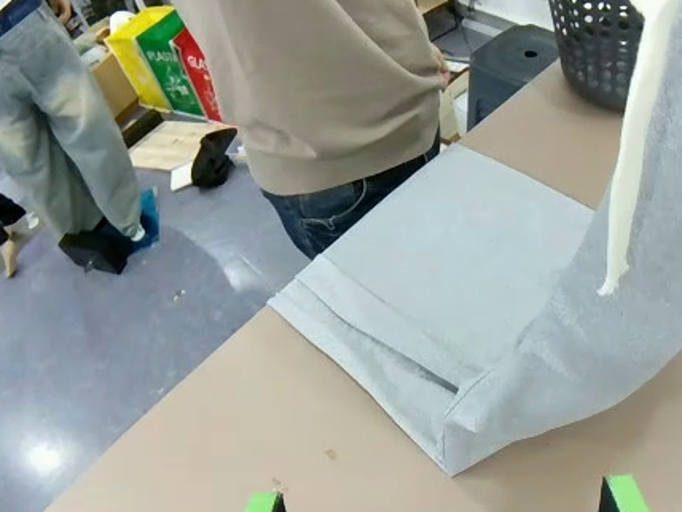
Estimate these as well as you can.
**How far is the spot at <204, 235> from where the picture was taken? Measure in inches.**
82.1

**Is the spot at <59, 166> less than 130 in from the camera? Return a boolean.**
true

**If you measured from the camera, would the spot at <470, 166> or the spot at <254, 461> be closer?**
spot at <254, 461>

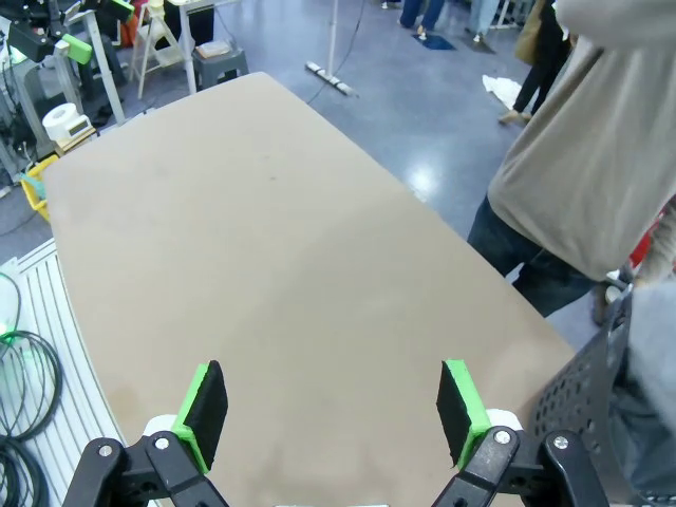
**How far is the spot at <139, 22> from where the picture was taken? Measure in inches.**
83.8

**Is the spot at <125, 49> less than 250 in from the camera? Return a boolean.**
true

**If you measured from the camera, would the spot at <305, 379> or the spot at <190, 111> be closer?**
spot at <305, 379>

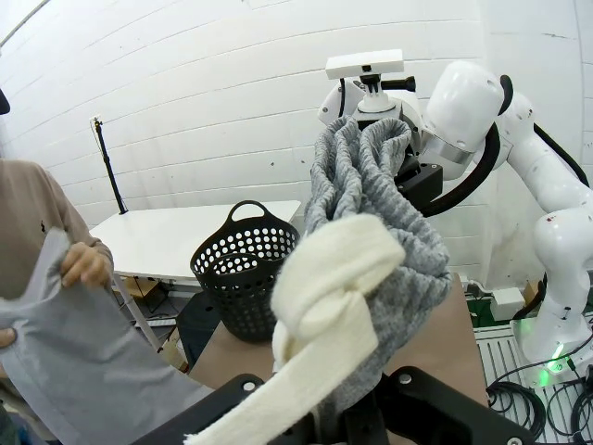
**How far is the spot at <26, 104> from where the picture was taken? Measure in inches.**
78.0

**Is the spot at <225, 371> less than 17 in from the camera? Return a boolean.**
false

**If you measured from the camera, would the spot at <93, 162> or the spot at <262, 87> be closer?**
spot at <262, 87>

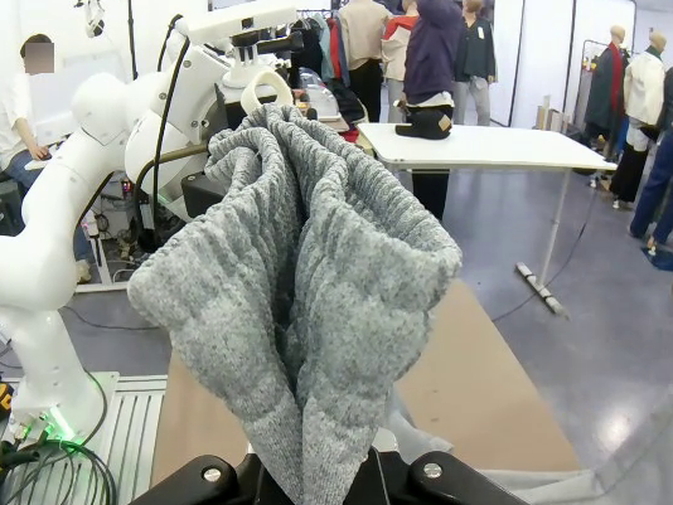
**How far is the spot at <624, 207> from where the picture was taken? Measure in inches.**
144.4

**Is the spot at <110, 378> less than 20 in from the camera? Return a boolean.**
false

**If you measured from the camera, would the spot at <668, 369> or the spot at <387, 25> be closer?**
spot at <668, 369>

